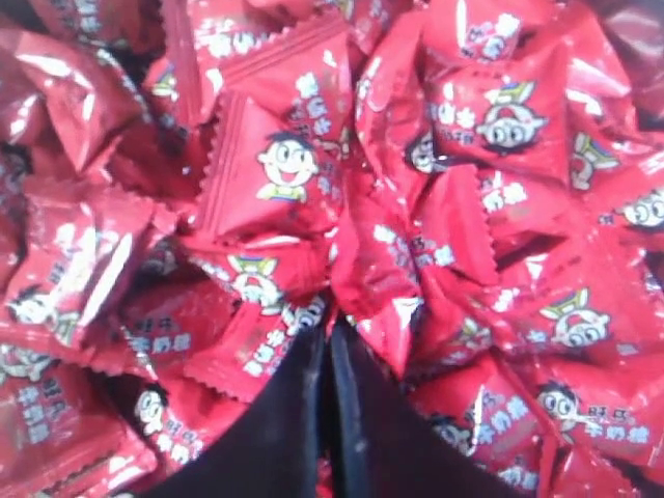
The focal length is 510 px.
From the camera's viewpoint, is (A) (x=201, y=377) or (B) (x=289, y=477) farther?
(A) (x=201, y=377)

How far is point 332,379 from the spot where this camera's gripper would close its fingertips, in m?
0.02

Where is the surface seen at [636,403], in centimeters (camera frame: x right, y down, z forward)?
(7.4, 4.3, 12.5)

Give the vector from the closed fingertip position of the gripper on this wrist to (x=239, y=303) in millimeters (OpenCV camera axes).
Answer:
(-22, -13, 4)

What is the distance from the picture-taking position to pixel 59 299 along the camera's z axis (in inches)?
4.05

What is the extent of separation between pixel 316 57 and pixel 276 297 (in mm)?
51

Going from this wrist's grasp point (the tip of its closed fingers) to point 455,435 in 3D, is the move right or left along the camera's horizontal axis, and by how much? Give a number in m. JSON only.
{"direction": "right", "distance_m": 0.028}

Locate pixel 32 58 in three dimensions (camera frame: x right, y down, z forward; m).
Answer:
(-0.060, -0.034, 0.104)

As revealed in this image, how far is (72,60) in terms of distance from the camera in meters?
0.10

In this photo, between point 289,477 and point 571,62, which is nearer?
point 289,477

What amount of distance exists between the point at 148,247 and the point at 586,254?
9.6 cm

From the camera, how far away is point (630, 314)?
0.383 feet

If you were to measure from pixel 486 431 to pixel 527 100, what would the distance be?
7.2 cm

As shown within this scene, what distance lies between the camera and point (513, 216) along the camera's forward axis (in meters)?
0.12

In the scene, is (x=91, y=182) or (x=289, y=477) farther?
(x=91, y=182)

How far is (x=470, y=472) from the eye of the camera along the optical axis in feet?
0.21

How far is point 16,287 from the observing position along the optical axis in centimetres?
10.5

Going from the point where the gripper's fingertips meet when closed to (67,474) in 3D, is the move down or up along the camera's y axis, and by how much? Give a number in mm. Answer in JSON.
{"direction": "down", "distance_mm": 25}

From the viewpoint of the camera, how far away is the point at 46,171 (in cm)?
10.9

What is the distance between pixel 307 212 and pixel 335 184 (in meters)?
0.01

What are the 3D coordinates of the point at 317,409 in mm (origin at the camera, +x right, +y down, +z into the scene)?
(-2, 30, 86)

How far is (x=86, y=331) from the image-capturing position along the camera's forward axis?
103 mm

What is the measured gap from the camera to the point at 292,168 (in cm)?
10.7

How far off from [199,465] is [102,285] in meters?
0.05
